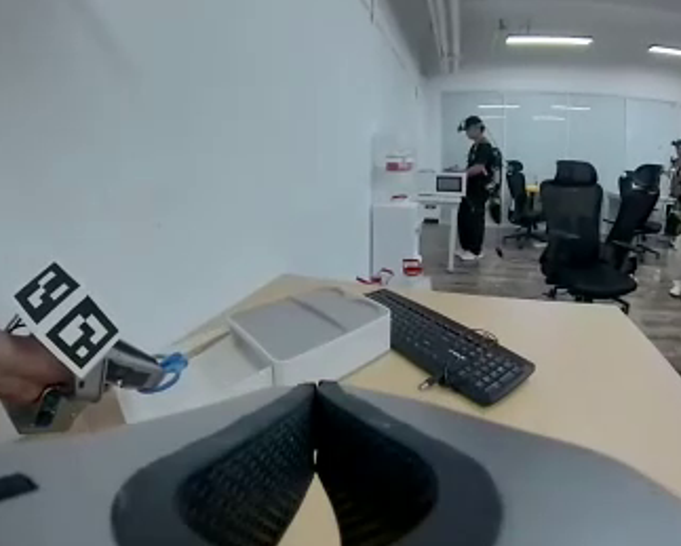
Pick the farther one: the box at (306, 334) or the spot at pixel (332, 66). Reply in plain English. The spot at pixel (332, 66) is further.
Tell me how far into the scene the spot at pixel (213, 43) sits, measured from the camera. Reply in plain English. Somewhere near 585 mm.
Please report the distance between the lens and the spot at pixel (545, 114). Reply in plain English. Roughly 3950 mm from the viewpoint.
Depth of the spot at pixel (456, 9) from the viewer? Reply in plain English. About 2387 mm from the camera.
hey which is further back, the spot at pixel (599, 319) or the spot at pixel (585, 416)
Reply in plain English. The spot at pixel (599, 319) is further.
